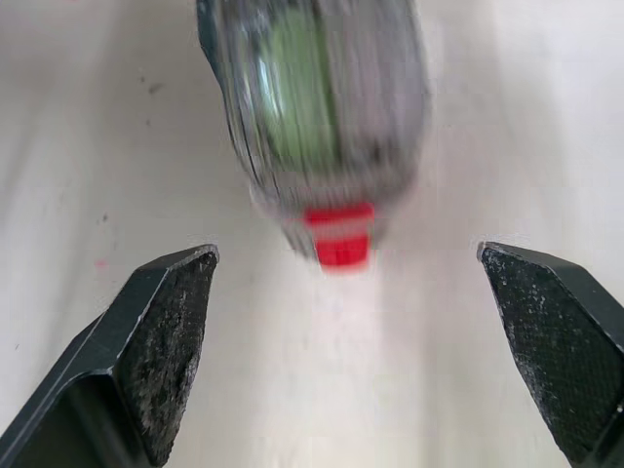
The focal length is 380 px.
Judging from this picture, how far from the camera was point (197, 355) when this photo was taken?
8.6 cm

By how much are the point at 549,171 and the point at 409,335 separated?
0.316ft

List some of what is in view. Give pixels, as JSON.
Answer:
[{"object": "case", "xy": [322, 108]}]

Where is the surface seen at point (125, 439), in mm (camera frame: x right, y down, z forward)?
(-31, 34, 63)

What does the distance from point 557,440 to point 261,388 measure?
0.100 meters

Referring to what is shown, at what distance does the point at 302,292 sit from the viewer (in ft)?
0.511

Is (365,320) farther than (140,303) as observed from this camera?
Yes

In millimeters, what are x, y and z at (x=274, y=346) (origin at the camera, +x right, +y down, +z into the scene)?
(-15, 44, 150)

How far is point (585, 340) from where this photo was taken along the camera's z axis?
6.3 cm

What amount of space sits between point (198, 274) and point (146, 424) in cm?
3.3

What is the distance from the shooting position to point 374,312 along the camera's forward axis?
151mm

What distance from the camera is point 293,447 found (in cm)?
14.0

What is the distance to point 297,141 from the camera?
0.089 metres

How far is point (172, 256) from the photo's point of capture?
8.5cm

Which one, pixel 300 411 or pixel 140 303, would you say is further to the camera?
pixel 300 411

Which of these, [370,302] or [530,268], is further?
[370,302]

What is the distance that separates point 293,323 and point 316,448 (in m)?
0.046

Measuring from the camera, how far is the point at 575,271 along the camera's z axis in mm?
75
